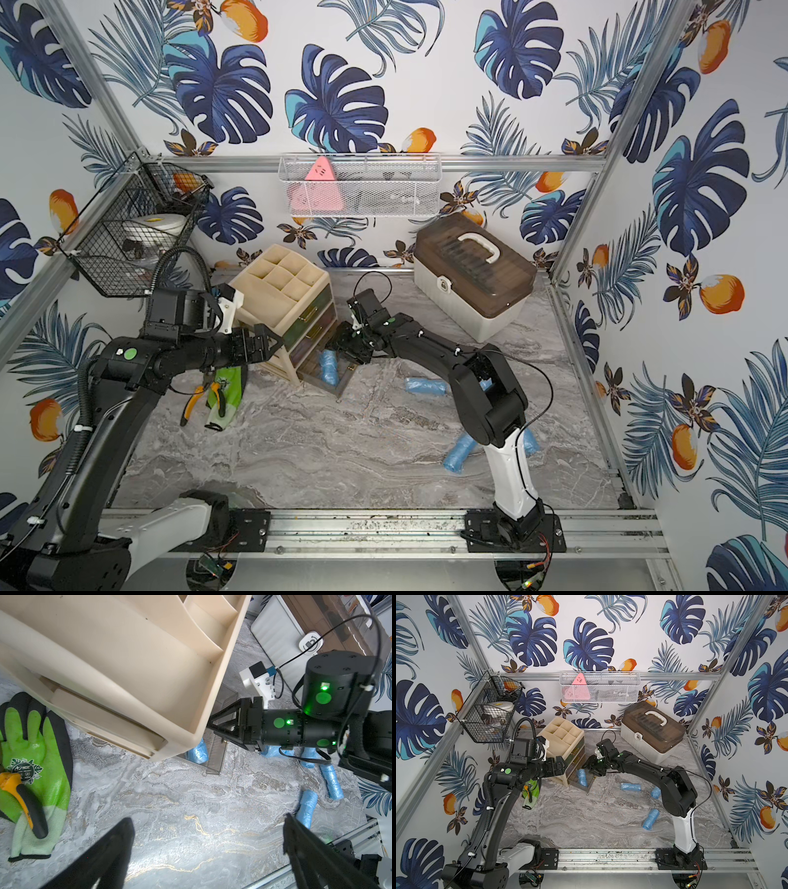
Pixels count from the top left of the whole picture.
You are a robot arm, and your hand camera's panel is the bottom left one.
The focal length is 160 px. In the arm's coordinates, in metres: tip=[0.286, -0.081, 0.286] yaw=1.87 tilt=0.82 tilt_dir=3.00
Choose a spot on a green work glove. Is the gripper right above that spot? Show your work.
Green work glove: at (29, 737)
Where the gripper would land: (153, 793)
Offset right in the picture ≈ -0.199 m
Offset up in the picture ≈ 0.087 m
Picture right, in the arm's axes = (cos(yaw), sin(yaw)) = (cos(1.87), sin(1.87)) = (-0.295, 0.956)
Picture up, in the arm's axes = (-sin(yaw), cos(yaw)) = (-0.956, -0.295)
Move = offset right × picture right + offset up × picture up = -0.199 × (-0.295, 0.956) + 0.087 × (-0.956, -0.295) = (-0.024, -0.216) m
Target = tip + move = (0.286, -0.081) + (-0.024, -0.216) = (0.262, -0.297) m
Distance to move = √((-0.024)² + (-0.216)²) = 0.217 m
Lined up (within 0.02 m)? 0.217 ≥ 0.02, so no
